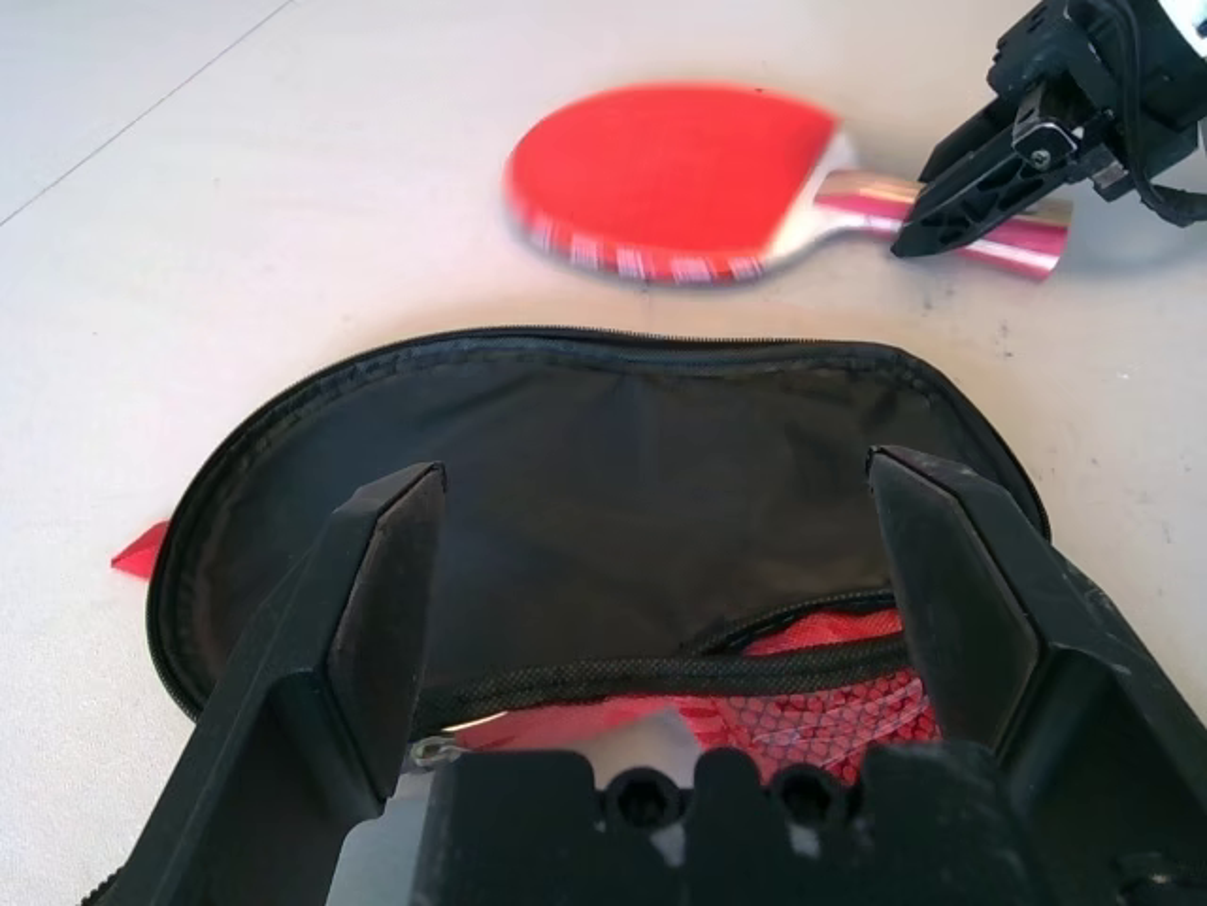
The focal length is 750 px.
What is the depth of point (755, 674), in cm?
19.6
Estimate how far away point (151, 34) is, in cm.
50.7
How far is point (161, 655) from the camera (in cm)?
21.7
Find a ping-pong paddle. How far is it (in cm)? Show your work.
Position in the image: (664, 184)
Edges: (506, 183), (909, 183)
Apparent span = 909 - 506 = 403 px
Physical span: about 19.2 cm
Depth = focal length * physical span / apparent span = 750 * 19.2 / 403 = 35.7 cm
